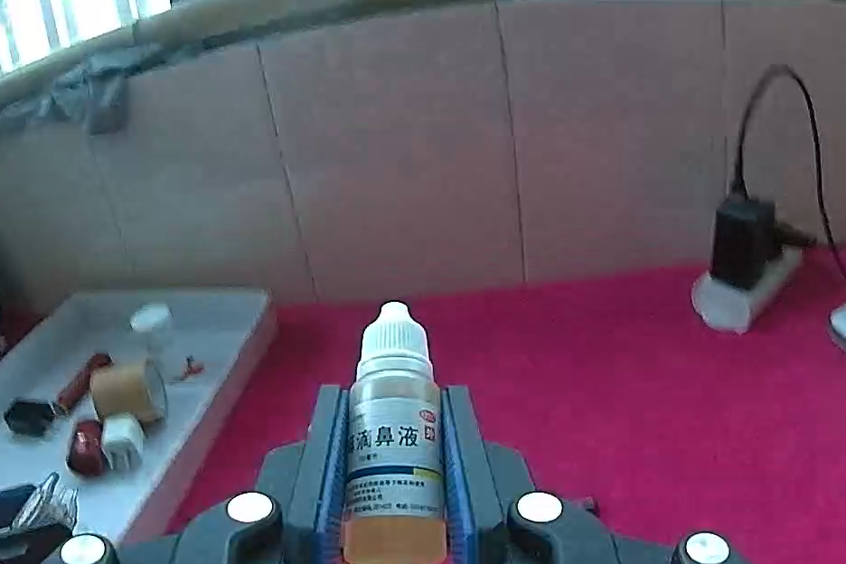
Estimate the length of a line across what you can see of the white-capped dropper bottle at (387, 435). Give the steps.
Actual size ~ 1.8 cm
Edge pixels: (349, 435), (439, 435)
Size in the image = 439 - 349 = 90 px
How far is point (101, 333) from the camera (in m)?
0.531
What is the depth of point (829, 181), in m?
0.417
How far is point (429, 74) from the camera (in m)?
0.428
